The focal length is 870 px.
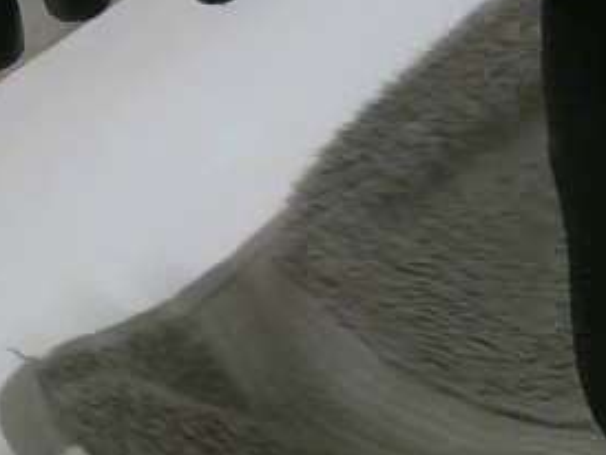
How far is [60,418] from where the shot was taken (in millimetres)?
253

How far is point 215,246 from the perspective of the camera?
305 millimetres

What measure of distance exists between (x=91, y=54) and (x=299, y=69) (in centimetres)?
20.6

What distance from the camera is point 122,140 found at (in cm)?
41.6

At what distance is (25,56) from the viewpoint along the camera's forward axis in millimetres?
601

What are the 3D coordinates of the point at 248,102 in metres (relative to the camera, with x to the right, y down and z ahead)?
(-0.025, -0.055, 0.392)

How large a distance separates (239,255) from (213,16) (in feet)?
0.834

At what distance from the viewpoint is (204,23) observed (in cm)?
50.6

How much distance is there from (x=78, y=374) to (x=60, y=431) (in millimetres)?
25

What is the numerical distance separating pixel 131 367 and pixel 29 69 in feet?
1.243

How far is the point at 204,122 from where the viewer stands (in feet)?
1.289

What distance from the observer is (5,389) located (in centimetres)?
28.0

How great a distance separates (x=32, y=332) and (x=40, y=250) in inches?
2.33

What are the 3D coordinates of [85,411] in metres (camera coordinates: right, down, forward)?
(-0.065, 0.055, 0.252)

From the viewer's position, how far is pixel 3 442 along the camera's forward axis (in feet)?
0.852

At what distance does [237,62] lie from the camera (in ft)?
1.433

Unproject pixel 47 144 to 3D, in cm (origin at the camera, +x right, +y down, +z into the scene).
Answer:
(-13.5, -4.4, 45.5)

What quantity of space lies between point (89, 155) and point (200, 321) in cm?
17.5
